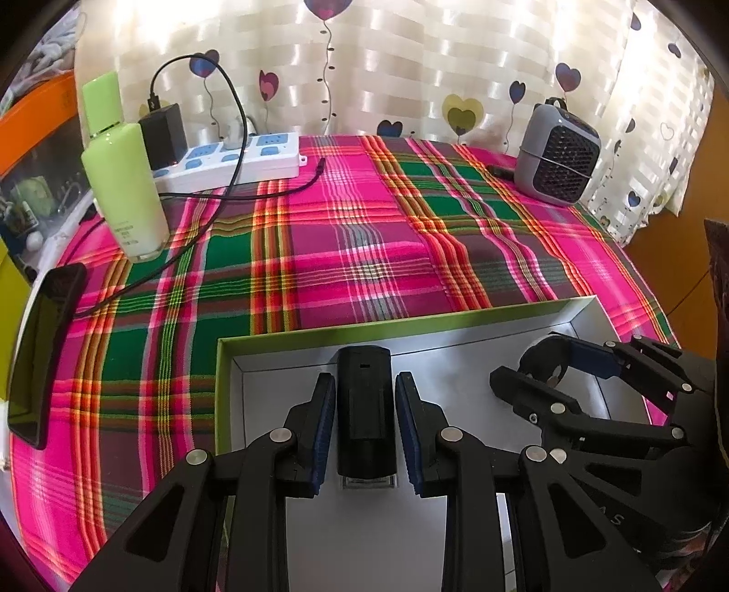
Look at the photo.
### Give a pixel on a black rectangular plastic block, and its distance along the optical axis in cm.
(365, 410), 11 centimetres

### Range to the point at (565, 475) (cm)? No need to be exact.
The camera is 5 centimetres from the point at (565, 475).

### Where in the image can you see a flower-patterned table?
I can't spot any flower-patterned table.

